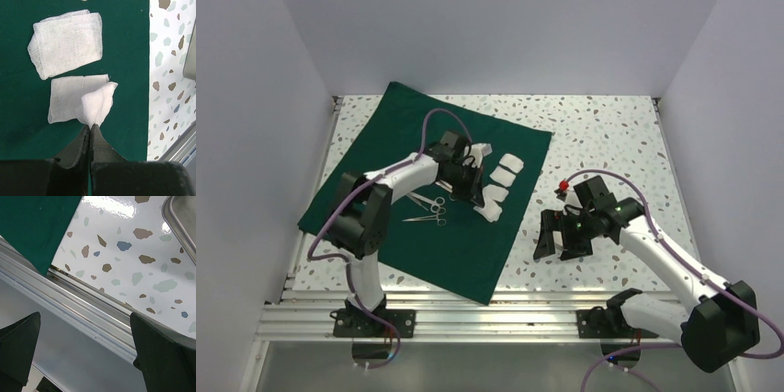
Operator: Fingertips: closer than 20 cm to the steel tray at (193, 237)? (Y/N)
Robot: Y.
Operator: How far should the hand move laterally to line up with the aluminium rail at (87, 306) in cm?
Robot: Right by 0.3 cm.
